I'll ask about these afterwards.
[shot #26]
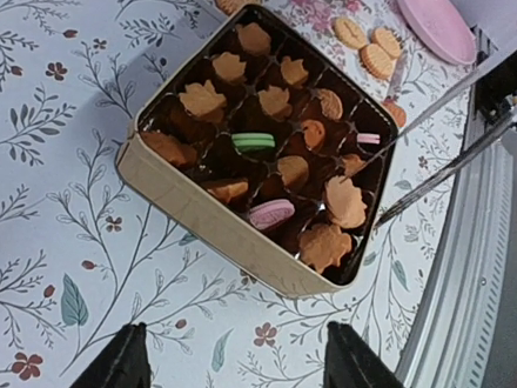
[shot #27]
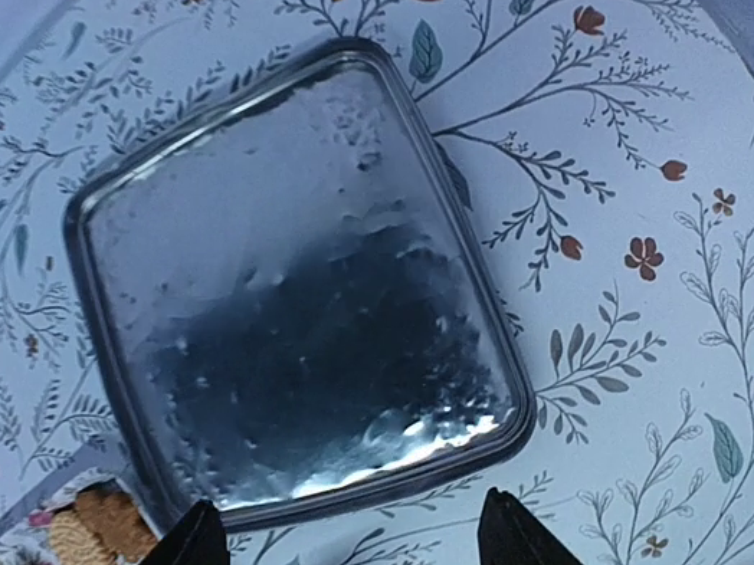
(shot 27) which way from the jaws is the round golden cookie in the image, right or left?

left

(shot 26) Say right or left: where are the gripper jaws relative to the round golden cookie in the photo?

left

